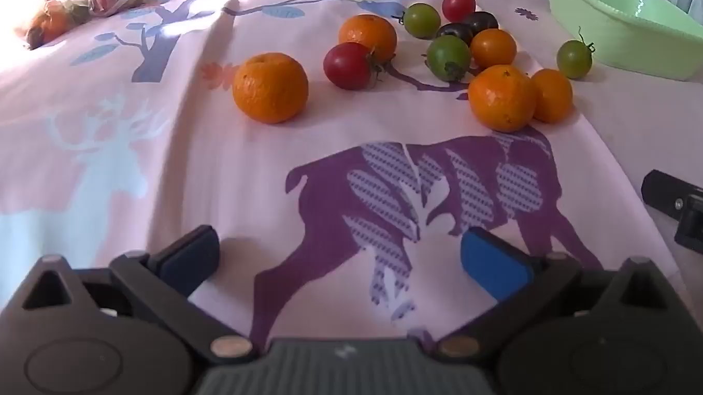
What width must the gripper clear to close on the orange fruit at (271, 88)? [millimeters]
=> Side to side, the width of the orange fruit at (271, 88) is about 40 millimeters.
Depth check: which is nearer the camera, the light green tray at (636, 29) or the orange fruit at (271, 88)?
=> Between the light green tray at (636, 29) and the orange fruit at (271, 88), the one that comes first in depth is the orange fruit.
